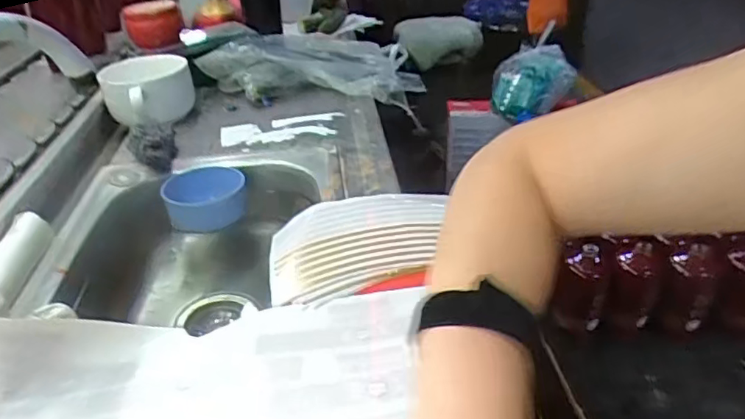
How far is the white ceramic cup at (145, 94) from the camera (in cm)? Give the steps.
Edges: (100, 89), (194, 89)
Real span ≈ 15.3 cm
Span in the image = 194 - 100 = 94 px
Focal length ≈ 570 px
Distance = focal length * real span / span in the image = 570 * 15.3 / 94 = 92.8 cm
